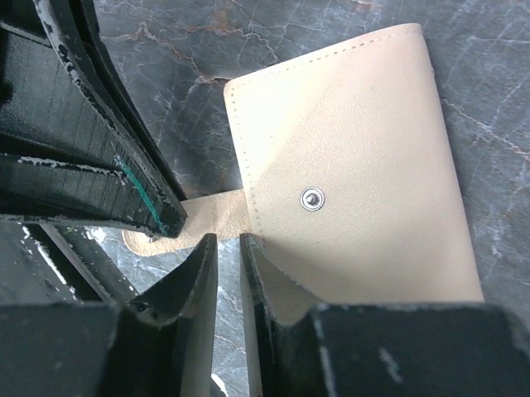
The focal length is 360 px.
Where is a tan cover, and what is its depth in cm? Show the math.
Position in the image: (337, 117)
Endpoints: (248, 204), (452, 160)
Size in pixels = sqrt((452 - 248)**2 + (204 - 160)**2) = 209 px
Actual size ~ 7.3 cm
Distance from the camera = focal length * actual size / size in pixels = 360 * 7.3 / 209 = 12.6 cm
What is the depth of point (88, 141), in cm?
12.8
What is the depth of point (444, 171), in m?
0.120
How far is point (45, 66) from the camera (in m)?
0.113
